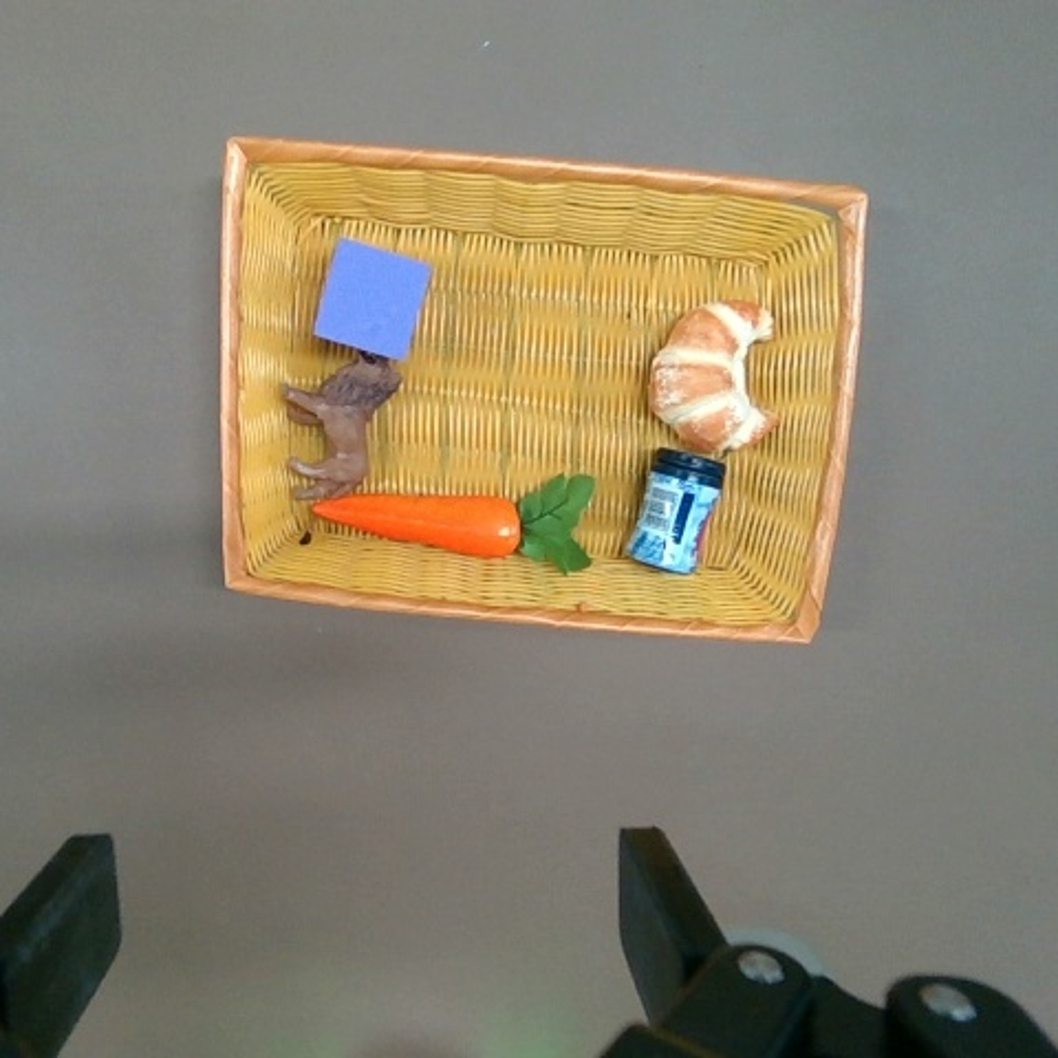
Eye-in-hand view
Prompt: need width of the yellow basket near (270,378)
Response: about 39.4 cm

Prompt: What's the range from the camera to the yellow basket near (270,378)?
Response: about 56.9 cm

